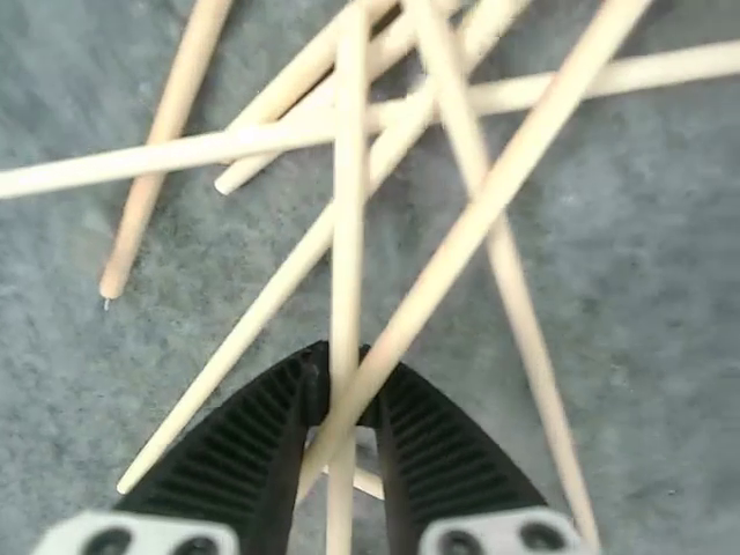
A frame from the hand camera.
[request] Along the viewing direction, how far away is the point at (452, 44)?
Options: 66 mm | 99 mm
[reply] 99 mm
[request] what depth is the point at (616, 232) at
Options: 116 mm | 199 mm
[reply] 116 mm
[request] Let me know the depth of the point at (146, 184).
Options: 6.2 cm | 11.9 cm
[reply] 11.9 cm
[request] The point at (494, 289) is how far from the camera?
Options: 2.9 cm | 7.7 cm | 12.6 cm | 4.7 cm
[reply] 12.6 cm
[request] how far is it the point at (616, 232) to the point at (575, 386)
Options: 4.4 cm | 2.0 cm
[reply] 4.4 cm
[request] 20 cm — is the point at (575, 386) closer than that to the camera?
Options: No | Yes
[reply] Yes
